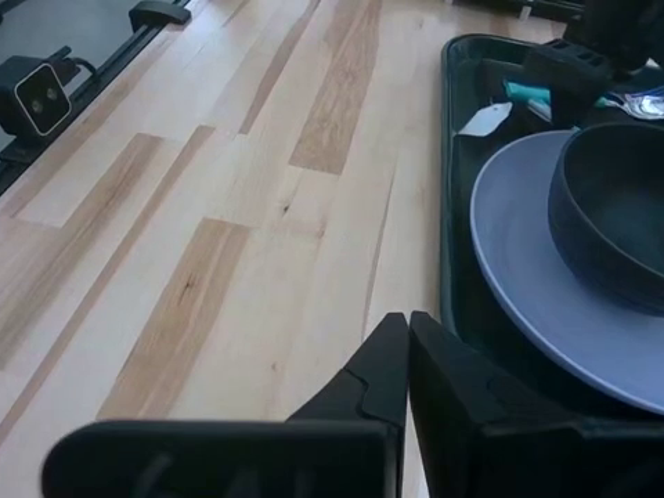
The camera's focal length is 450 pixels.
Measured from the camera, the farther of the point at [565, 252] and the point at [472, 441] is the point at [565, 252].
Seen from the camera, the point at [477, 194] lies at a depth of 329 mm.
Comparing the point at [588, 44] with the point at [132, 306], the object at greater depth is the point at [588, 44].
